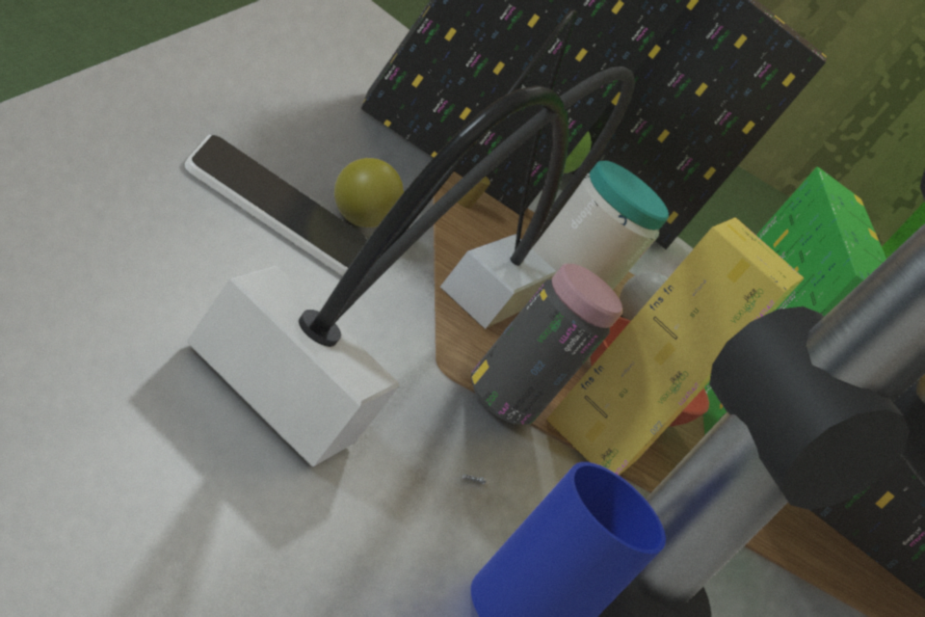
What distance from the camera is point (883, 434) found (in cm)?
80.9

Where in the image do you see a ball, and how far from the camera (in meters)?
(367,191), 1.090 meters

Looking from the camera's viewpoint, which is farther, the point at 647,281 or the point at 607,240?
the point at 647,281

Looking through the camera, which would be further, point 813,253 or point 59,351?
point 813,253

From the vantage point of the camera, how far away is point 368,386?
818mm

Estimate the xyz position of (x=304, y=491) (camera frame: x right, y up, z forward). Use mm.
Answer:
(-93, -107, 803)

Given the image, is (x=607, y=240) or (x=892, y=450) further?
(x=607, y=240)

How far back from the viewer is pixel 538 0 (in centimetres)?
127.4

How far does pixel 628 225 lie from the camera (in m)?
1.18

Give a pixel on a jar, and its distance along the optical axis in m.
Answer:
(604,225), 1.178 m

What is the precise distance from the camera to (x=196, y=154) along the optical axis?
1030 millimetres

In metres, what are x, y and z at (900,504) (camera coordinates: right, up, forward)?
(0.391, -0.175, 1.221)

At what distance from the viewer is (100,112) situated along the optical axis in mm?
1008

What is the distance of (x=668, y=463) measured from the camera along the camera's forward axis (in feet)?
3.73

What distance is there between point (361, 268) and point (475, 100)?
1.833 feet

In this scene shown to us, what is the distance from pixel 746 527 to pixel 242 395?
12.70 inches

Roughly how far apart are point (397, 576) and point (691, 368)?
314 mm

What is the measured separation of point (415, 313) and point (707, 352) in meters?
0.23

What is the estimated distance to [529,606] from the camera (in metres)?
0.79
